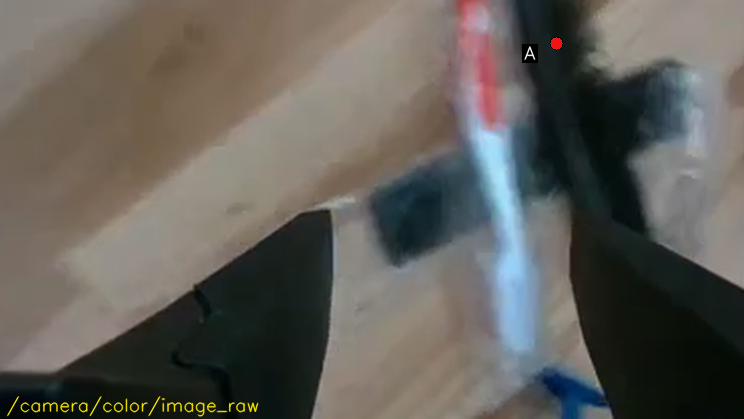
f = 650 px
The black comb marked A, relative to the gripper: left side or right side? With the gripper as reference, the black comb marked A sits to the right.
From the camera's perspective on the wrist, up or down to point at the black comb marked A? Judging by the wrist camera, the tool tip reaches alignment with the black comb marked A by moving up.
